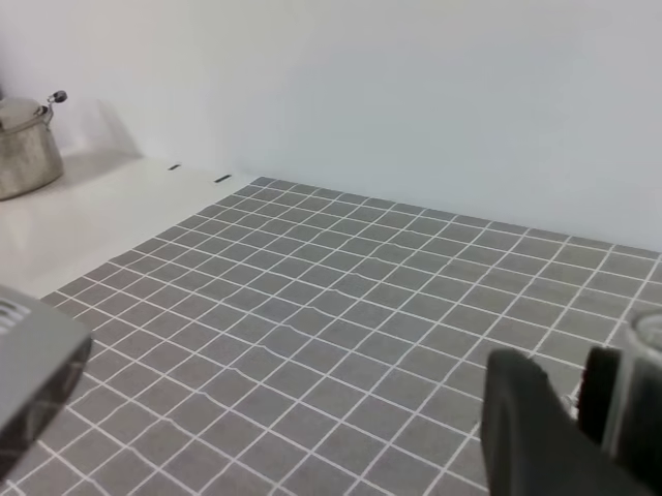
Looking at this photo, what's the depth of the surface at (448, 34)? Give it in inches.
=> Its depth is about 27.4 in.
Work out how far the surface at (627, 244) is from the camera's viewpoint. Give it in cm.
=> Depth: 68.9 cm.
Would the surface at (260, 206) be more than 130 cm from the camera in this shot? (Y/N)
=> N.
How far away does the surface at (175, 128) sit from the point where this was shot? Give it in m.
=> The camera is 1.107 m from the surface at (175, 128).
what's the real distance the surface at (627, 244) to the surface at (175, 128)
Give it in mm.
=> ~753 mm
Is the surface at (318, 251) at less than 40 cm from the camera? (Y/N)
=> N.
